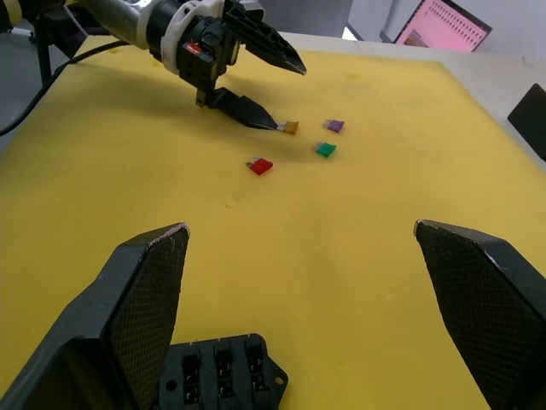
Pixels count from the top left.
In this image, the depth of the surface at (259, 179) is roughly 11.0 in.
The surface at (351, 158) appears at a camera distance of 12.5 in.
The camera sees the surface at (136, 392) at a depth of 2.6 in.
